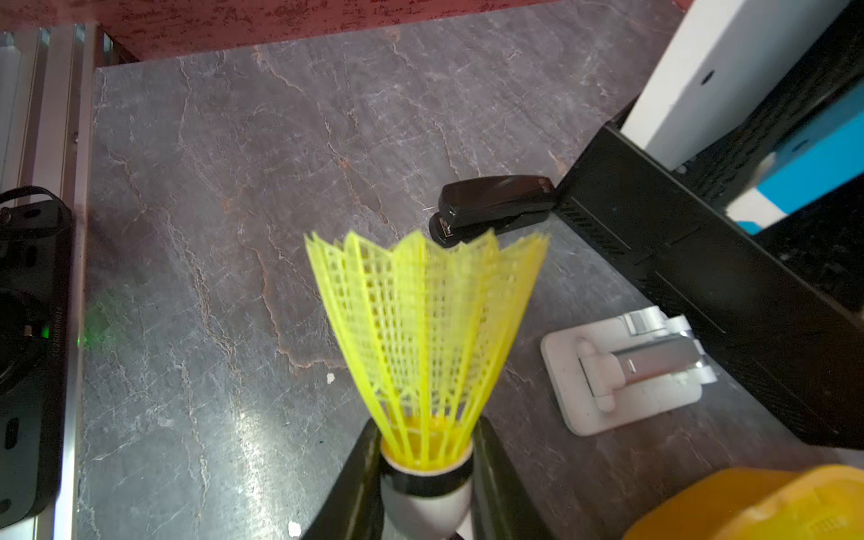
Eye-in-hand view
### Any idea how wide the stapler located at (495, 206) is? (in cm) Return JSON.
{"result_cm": 4.8}

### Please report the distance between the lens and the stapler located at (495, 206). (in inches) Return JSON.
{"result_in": 8.9}

